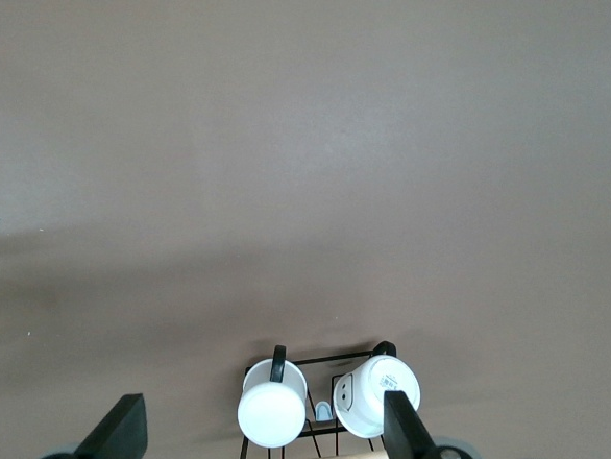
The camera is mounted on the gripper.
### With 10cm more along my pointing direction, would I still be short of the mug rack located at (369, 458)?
yes

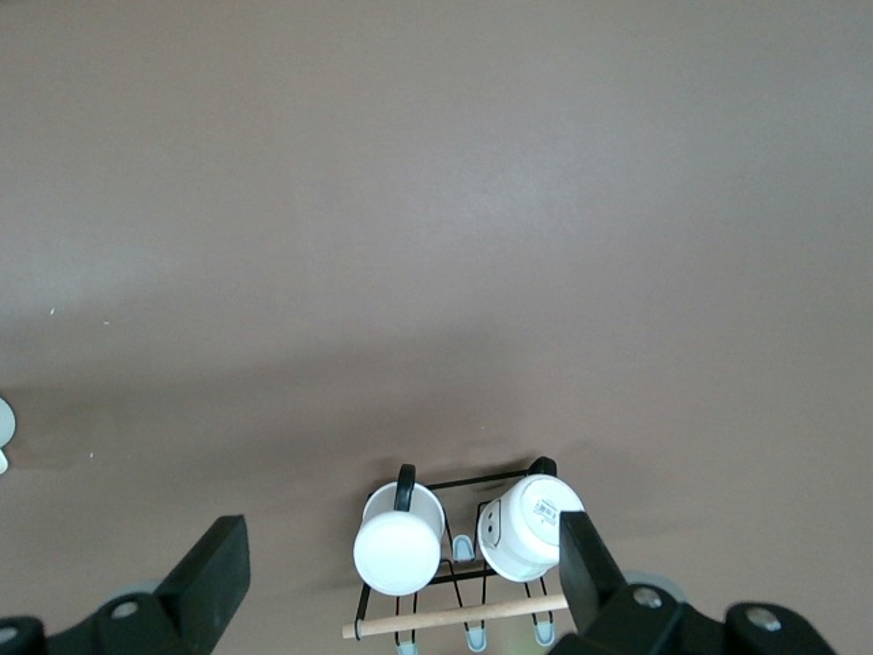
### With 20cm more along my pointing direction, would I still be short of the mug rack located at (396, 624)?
yes

